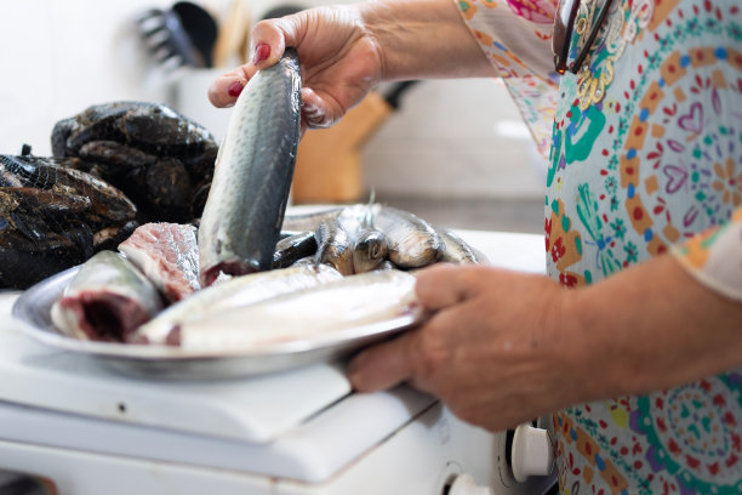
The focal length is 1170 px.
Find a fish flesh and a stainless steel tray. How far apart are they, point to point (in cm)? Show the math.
Fish flesh: at (302, 314), depth ≈ 98.8 cm
Stainless steel tray: at (187, 358), depth ≈ 93.4 cm
Difference in the image plane ≈ 9.4 cm
Depth difference = 98.8 - 93.4 = 5.4 cm
Distance = √(difference in the image plane² + depth difference²) = √(9.4² + 5.4²) = 10.8 cm
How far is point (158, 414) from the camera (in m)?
0.96
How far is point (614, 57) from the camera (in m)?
1.21
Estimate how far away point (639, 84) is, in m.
1.16
